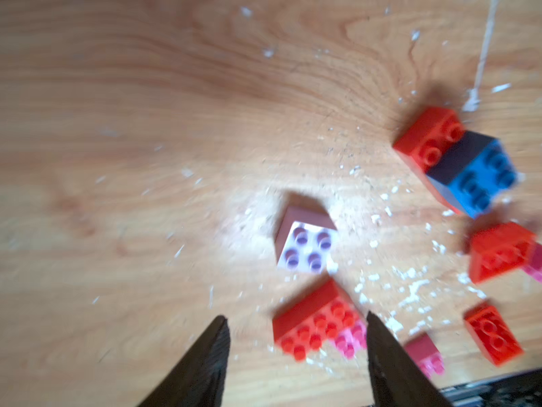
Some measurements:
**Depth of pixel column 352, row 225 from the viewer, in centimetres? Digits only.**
16.0

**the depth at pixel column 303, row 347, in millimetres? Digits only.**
184

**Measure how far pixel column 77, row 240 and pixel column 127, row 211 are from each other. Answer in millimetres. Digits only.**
35

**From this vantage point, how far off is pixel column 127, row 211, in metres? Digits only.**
0.140

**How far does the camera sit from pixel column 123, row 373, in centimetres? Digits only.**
20.4

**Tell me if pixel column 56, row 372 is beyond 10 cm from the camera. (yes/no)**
yes

